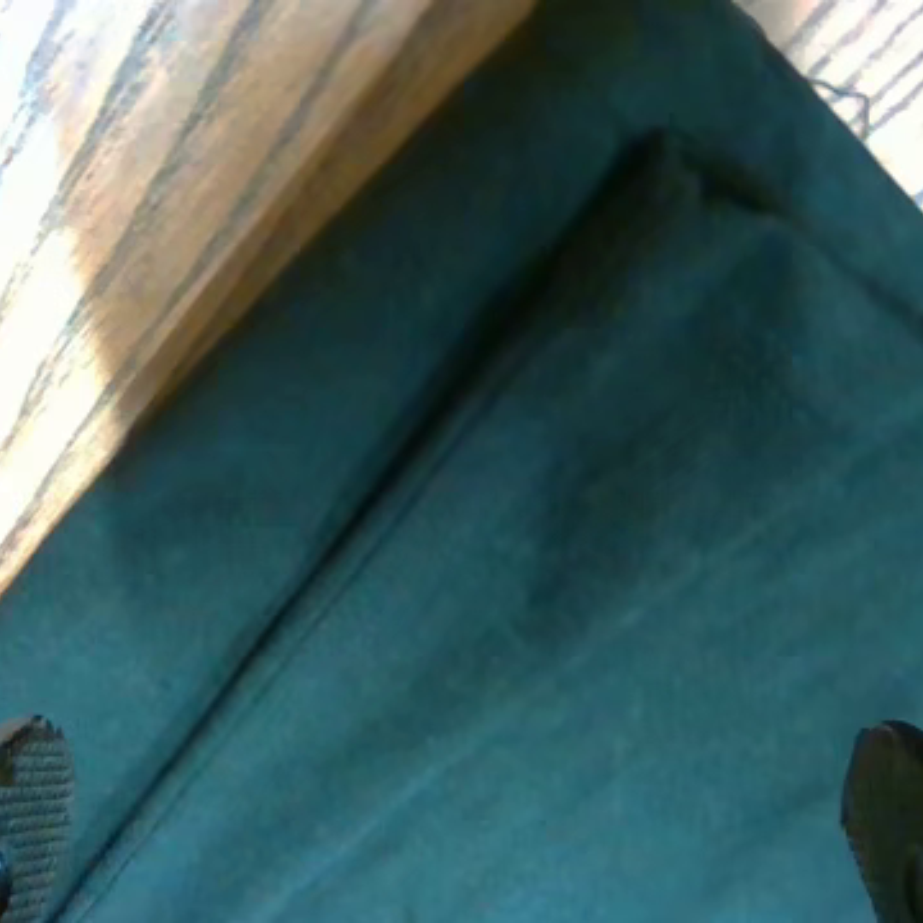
Input: For the fingers to point straight at the garment at (631, 488), how much horizontal and vertical travel is needed (centimetres)? Format: JSON Use signs: + is right and down.
Output: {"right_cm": 3.3, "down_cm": -0.1}
Input: What is the remaining forward travel for the fingers to reach the garment at (631, 488) (centimetres)? Format: JSON
Output: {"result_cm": 6.9}
